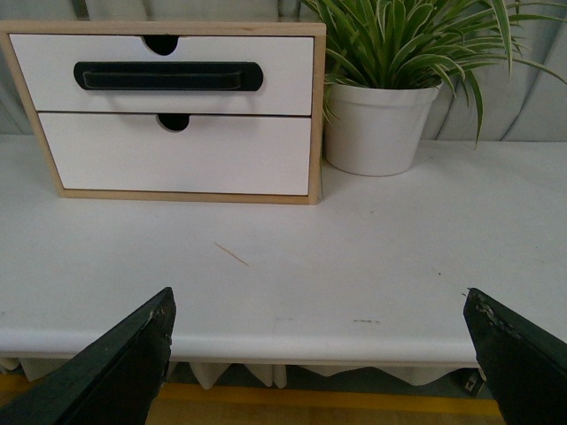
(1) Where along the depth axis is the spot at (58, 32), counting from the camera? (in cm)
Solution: It's roughly 35.8 cm from the lens.
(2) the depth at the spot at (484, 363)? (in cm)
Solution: 9.0 cm from the camera.
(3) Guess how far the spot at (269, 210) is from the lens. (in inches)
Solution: The camera is 17.4 in from the spot at (269, 210).
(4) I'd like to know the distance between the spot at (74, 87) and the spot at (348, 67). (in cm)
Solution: Roughly 33.1 cm in a straight line.
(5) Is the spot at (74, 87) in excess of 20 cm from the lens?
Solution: yes
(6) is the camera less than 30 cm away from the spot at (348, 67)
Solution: no
